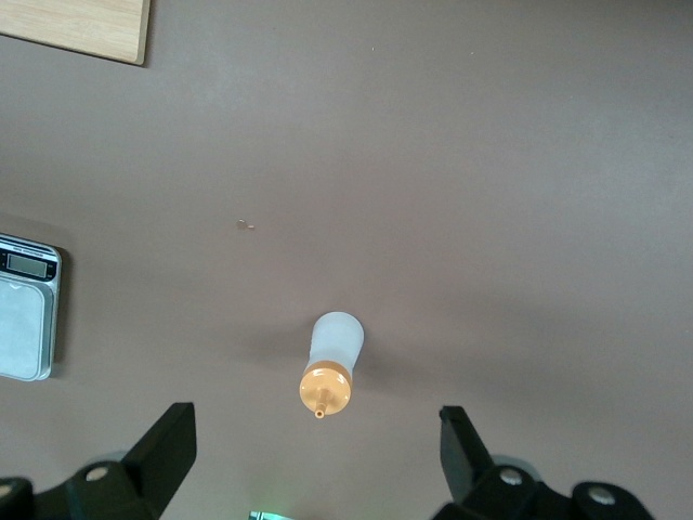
### Camera-to-spot at (338, 493) range? Tell me briefly.
The scene depth at the spot at (338, 493) is 64.1 centimetres.

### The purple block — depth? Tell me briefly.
This photo doesn't show any purple block.

### Where in the image can you see the bottle?
(330, 367)

